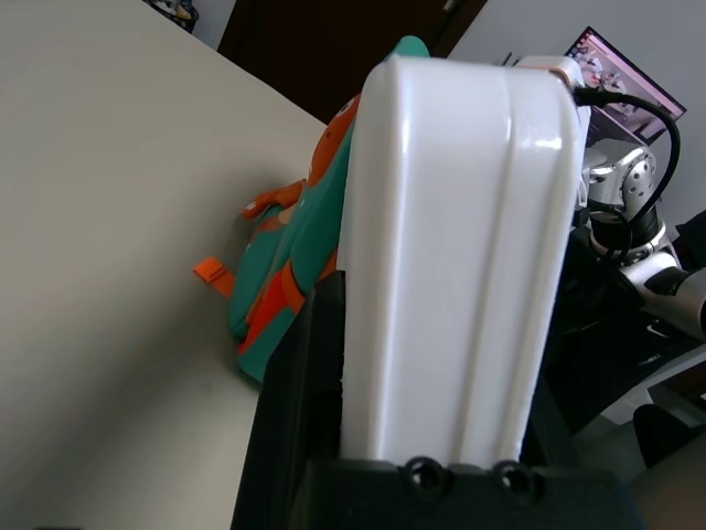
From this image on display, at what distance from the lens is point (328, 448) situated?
3.00 inches

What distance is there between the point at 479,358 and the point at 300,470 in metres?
0.035

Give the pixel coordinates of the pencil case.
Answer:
[318, 226]

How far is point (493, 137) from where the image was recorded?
6.4cm

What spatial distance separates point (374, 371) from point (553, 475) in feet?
0.099

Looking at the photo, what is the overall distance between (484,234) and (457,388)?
0.026m

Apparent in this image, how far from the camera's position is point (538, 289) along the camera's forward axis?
68 mm

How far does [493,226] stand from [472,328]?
0.054 feet

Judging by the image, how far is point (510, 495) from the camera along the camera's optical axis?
62 millimetres

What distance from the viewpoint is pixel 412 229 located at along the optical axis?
2.57 inches

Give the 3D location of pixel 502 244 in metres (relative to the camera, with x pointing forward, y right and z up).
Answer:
(0.067, 0.023, 0.003)

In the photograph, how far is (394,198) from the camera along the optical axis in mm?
64

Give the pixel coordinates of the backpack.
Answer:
(298,266)

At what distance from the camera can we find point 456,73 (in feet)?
0.217

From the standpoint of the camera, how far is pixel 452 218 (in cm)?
6.5

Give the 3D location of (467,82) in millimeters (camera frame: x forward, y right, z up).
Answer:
(66, 18, 28)
